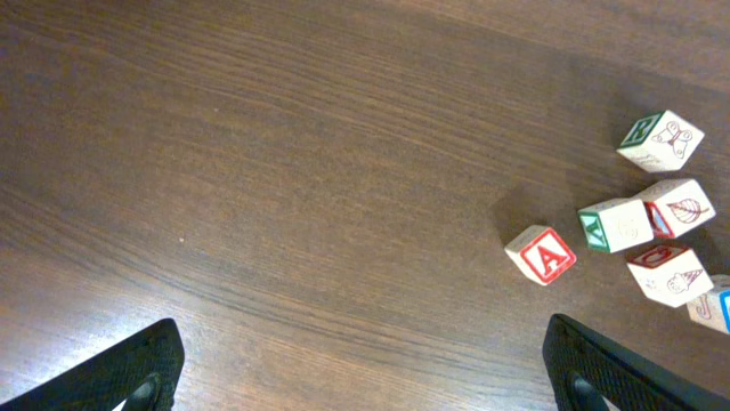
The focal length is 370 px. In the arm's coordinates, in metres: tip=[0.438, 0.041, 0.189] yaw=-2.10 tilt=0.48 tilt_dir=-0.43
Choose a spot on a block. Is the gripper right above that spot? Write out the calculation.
Block: at (659, 143)
Spot straight below the gripper: (377, 254)
Error right in the picture ≈ 0.192 m
Error up in the picture ≈ 0.082 m
Picture right, in the arm's axes = (cos(yaw), sin(yaw)) = (cos(-2.10), sin(-2.10)) = (-0.505, -0.863)
Picture up, in the arm's axes = (-sin(yaw), cos(yaw)) = (0.863, -0.505)
Move = error right × picture right + error up × picture up = 0.192 × (-0.505, -0.863) + 0.082 × (0.863, -0.505) = (-0.026, -0.207) m
Goal = tip + move = (0.438, 0.041) + (-0.026, -0.207) = (0.412, -0.166) m
Distance to move = √((-0.026)² + (-0.207)²) = 0.209 m
Lined up (within 0.02 m)? 0.209 ≥ 0.02, so no
